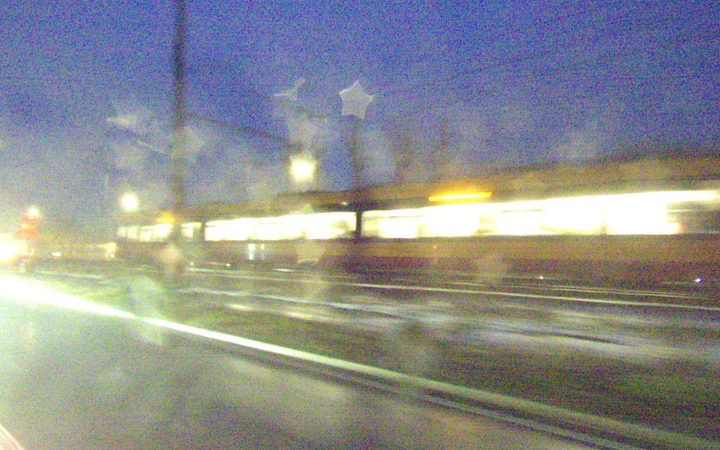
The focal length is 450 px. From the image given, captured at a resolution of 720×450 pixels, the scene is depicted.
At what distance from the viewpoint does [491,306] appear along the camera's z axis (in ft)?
29.5

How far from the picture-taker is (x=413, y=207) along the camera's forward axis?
53.9 feet

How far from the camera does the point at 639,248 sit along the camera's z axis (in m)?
12.1

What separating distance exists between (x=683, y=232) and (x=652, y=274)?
1.20m

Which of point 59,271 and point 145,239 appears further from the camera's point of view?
point 145,239

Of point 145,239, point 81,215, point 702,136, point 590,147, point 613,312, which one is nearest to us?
point 613,312

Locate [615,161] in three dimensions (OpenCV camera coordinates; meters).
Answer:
(6.90, -1.66, 12.56)

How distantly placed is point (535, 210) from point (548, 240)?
965 millimetres

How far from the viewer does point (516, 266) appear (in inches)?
550

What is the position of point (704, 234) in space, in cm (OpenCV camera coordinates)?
(829, 22, 1126)

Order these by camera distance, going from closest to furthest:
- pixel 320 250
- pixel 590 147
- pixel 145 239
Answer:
pixel 590 147 → pixel 320 250 → pixel 145 239

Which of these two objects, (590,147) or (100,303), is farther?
(590,147)

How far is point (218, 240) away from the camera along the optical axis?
78.2 feet

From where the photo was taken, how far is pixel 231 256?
22.8 m

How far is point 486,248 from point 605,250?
327 centimetres

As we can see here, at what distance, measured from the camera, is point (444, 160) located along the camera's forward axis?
4111cm

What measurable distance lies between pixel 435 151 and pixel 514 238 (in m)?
31.1

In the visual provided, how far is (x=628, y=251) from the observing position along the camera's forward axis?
481 inches

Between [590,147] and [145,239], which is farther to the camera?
[145,239]

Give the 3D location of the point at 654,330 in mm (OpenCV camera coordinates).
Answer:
(4462, 1569, 7022)

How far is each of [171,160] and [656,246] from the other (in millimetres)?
15562

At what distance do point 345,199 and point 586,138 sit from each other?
889 cm

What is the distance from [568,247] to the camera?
13.1 meters
